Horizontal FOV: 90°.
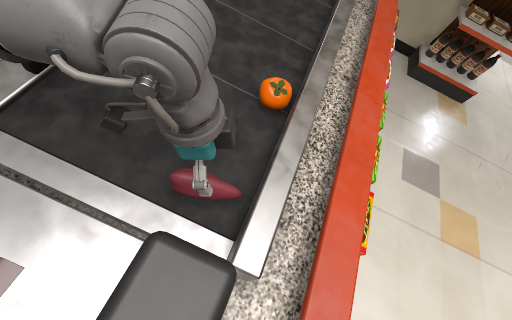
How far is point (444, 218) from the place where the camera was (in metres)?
1.729

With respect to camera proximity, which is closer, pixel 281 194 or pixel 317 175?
pixel 281 194

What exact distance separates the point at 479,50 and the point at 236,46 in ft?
9.215

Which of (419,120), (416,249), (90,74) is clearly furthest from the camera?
(419,120)

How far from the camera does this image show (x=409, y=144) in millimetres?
1968

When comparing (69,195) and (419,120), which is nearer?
(69,195)

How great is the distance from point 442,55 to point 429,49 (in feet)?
0.405

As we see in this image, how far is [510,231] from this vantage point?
6.038 feet

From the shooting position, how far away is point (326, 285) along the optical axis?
1.295 ft

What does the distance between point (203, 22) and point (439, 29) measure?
113.07 inches

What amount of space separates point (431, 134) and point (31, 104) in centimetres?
247.0

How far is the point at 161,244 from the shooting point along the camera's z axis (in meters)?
0.241

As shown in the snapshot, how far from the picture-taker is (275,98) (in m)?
0.528

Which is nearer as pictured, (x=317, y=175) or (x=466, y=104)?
(x=317, y=175)

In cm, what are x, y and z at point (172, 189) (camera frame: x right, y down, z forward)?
(-14.0, 4.9, 42.8)

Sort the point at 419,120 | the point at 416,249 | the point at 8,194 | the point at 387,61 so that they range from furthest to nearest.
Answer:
the point at 419,120, the point at 416,249, the point at 387,61, the point at 8,194

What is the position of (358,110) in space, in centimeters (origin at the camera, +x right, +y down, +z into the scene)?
(24.0, -11.6, 59.7)

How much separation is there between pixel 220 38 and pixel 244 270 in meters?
0.530

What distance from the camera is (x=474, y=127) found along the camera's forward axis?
90.71 inches

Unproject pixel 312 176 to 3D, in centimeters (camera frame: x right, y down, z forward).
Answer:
(12.2, 3.6, 55.1)

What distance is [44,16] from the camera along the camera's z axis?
5.95 inches

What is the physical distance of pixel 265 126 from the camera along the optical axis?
540 mm

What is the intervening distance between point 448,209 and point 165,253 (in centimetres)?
211.1
